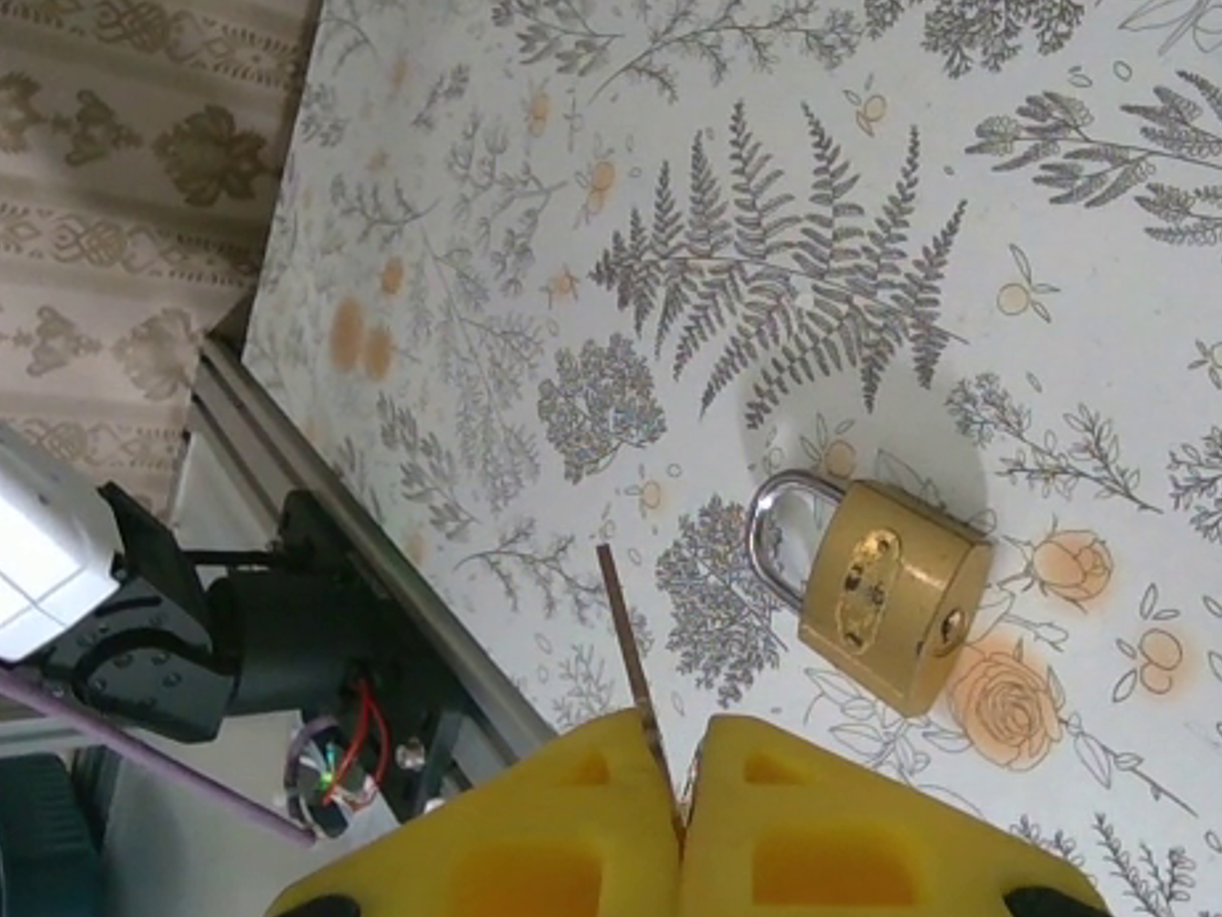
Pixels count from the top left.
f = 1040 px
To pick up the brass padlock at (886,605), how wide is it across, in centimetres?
I'd estimate 4.8 cm.
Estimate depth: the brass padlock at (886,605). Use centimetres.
Close to 25.5 cm.
